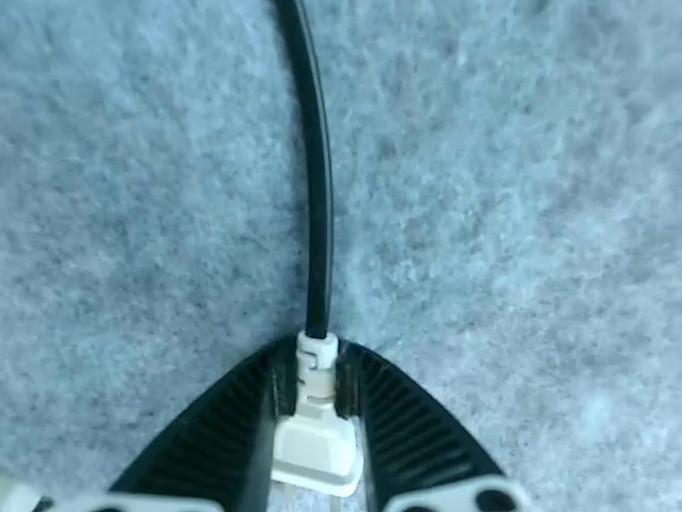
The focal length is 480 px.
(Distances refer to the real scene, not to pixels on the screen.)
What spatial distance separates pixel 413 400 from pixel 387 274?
28 millimetres

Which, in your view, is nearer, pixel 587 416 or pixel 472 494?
pixel 472 494

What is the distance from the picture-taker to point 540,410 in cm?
12.8

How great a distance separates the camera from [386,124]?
97 millimetres

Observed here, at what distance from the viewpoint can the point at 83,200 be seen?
99mm

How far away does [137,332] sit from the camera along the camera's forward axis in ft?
0.364

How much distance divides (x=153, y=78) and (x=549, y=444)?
132 millimetres

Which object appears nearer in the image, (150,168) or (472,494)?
(472,494)

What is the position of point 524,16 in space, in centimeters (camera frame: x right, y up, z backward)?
(3.2, 4.5, -9.1)

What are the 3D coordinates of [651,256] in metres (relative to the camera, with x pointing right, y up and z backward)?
(0.070, 0.000, -0.113)

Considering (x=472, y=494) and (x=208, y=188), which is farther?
(x=208, y=188)

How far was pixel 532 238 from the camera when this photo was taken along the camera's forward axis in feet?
0.358

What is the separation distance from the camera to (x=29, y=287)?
105 millimetres

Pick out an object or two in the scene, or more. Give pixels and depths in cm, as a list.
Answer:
- plug (317,448): 11.7 cm

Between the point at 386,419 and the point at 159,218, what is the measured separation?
63 millimetres

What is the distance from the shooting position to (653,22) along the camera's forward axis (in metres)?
0.093

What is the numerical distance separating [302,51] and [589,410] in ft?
0.375

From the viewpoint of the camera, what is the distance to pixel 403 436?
92mm
